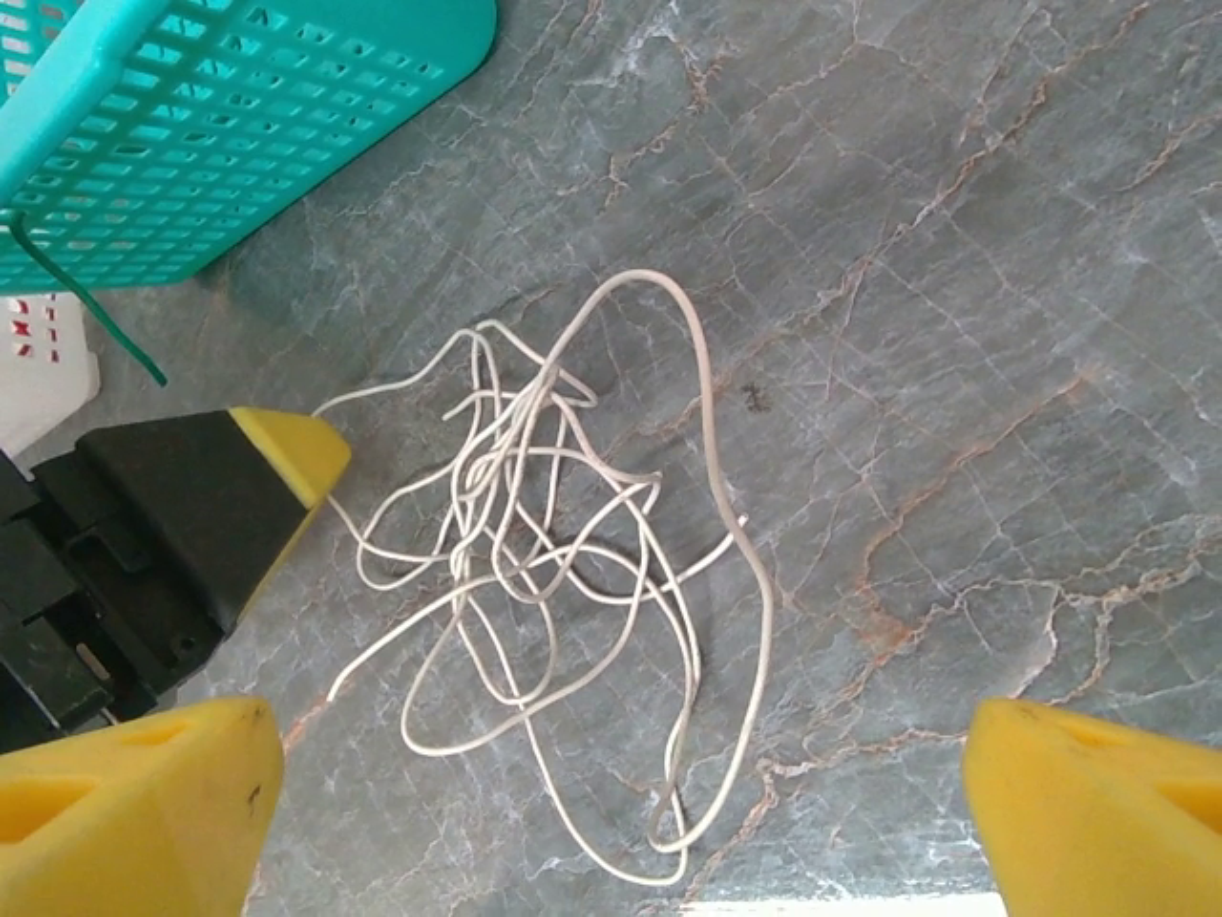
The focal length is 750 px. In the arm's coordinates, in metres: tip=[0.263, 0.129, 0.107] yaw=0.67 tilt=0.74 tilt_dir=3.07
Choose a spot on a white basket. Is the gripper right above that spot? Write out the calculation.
White basket: at (48, 367)
Going straight down, the gripper lands at: (847, 612)
Offset right in the image ≈ -0.346 m
Offset up in the image ≈ 0.079 m
Image right, in the arm's axes = (cos(yaw), sin(yaw)) = (cos(0.67), sin(0.67)) = (0.784, 0.621)
Image up, in the arm's axes = (-sin(yaw), cos(yaw)) = (-0.621, 0.784)
Move = offset right * image right + offset up * image up = -0.346 * (0.784, 0.621) + 0.079 * (-0.621, 0.784) = (-0.320, -0.153) m
Goal = tip + move = (0.263, 0.129) + (-0.320, -0.153) = (-0.057, -0.024) m
Distance to move = sqrt((-0.320)^2 + (-0.153)^2) = 0.355 m
Lined up (within 0.02 m)? 0.355 >= 0.02, so no
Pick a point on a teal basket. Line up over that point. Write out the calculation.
Teal basket: at (167, 123)
Going straight down, the gripper lands at: (847, 612)
Offset right in the image ≈ -0.143 m
Offset up in the image ≈ 0.119 m
Image right, in the arm's axes = (cos(yaw), sin(yaw)) = (cos(0.67), sin(0.67)) = (0.784, 0.621)
Image up, in the arm's axes = (-sin(yaw), cos(yaw)) = (-0.621, 0.784)
Move = offset right * image right + offset up * image up = -0.143 * (0.784, 0.621) + 0.119 * (-0.621, 0.784) = (-0.186, 0.004) m
Goal = tip + move = (0.263, 0.129) + (-0.186, 0.004) = (0.077, 0.133) m
Distance to move = sqrt((-0.186)^2 + 0.004^2) = 0.186 m
Lined up already (within 0.02 m)? 0.186 >= 0.02, so no
